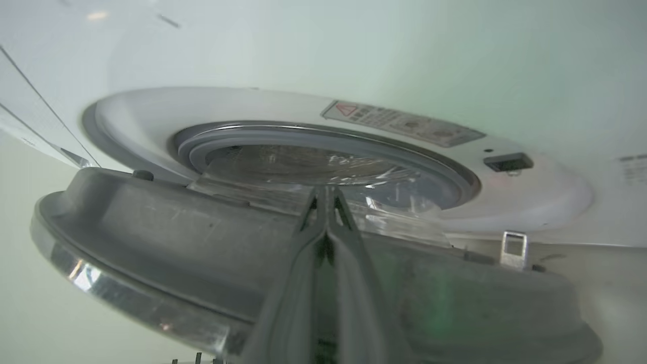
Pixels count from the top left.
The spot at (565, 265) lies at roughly 45.2 cm from the camera.
